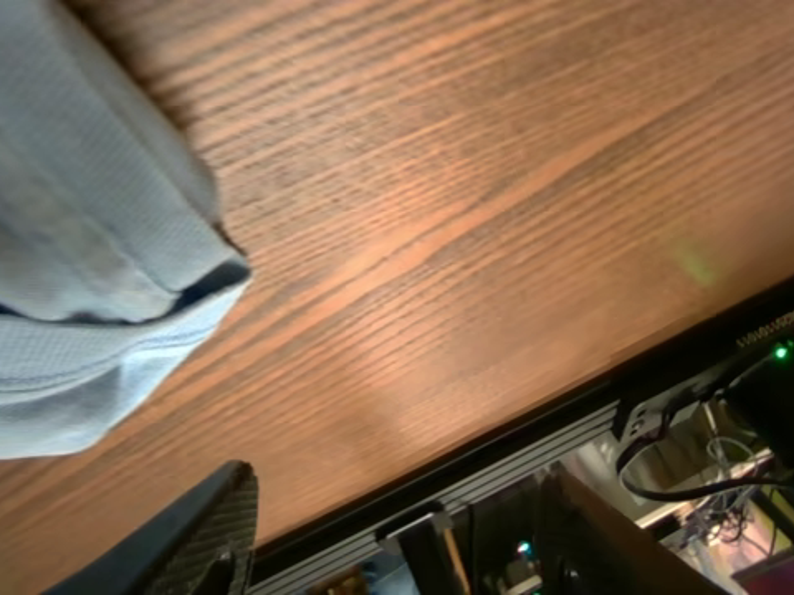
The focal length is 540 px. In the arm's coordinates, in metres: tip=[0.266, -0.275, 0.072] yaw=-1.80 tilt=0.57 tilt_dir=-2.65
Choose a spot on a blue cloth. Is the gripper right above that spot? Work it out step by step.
Blue cloth: at (58, 273)
Going straight down, the gripper lands at: (279, 206)
Offset right in the image ≈ -0.044 m
Offset up in the image ≈ 0.026 m (as if seen from straight overhead; perspective puts the point's pixel below the landing spot)
Image right, in the arm's axes = (cos(yaw), sin(yaw)) = (cos(-1.80), sin(-1.80)) = (-0.227, -0.974)
Image up, in the arm's axes = (-sin(yaw), cos(yaw)) = (0.974, -0.227)
Move = offset right × image right + offset up × image up = -0.044 × (-0.227, -0.974) + 0.026 × (0.974, -0.227) = (0.035, 0.037) m
New position = tip + move = (0.266, -0.275) + (0.035, 0.037) = (0.301, -0.238) m
Distance to move = √(0.035² + 0.037²) = 0.051 m
Lined up (within 0.02 m)? 0.051 ≥ 0.02, so no
